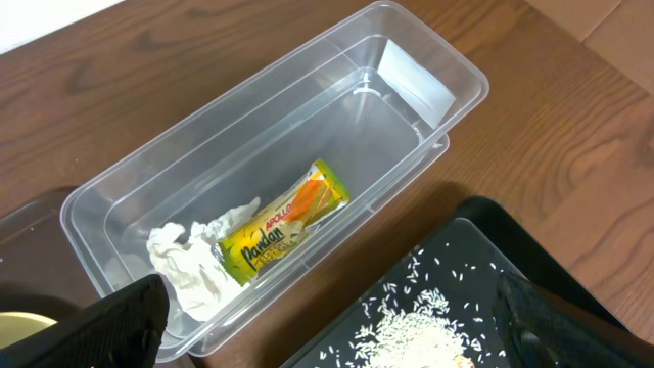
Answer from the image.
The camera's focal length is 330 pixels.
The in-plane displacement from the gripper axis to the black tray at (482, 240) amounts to 6 in to the right and 4 in down.
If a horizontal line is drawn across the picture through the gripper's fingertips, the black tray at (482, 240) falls above it.
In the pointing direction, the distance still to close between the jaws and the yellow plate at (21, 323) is 5 in.
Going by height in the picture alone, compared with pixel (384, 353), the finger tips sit higher.
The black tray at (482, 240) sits 13 in from the camera.
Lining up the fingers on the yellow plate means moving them 10 in to the left and 6 in down.
